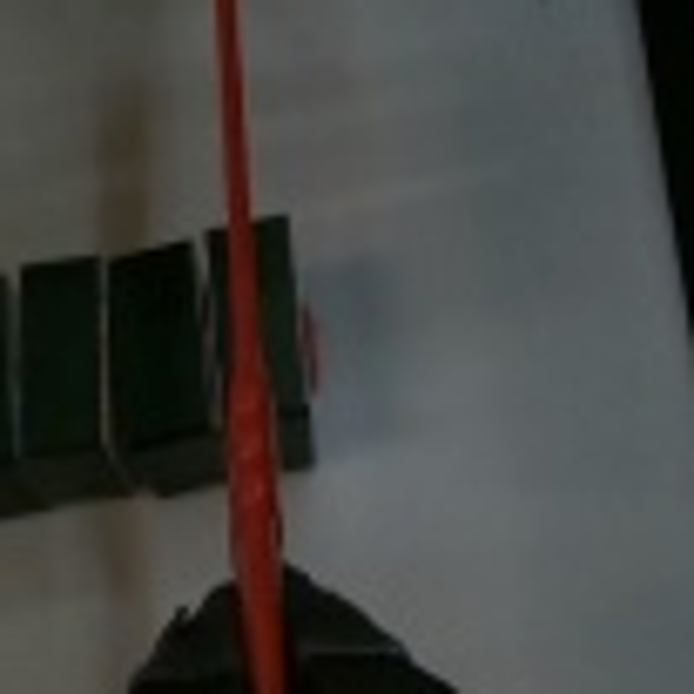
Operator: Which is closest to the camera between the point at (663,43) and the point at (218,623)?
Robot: The point at (218,623) is nearer the lens.
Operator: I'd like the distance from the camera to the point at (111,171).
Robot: About 305 millimeters.
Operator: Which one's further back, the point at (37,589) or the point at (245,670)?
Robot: The point at (37,589) is farther.
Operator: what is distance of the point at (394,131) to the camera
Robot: About 304 millimeters from the camera.
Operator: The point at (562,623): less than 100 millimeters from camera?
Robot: no
